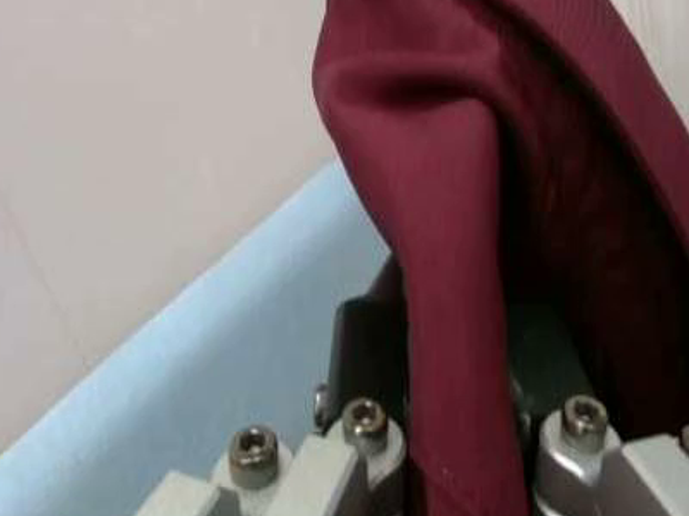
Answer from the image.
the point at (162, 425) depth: 0.587 m
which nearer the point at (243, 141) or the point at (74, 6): the point at (74, 6)
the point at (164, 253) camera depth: 0.754 m
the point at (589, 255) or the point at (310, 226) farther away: the point at (310, 226)
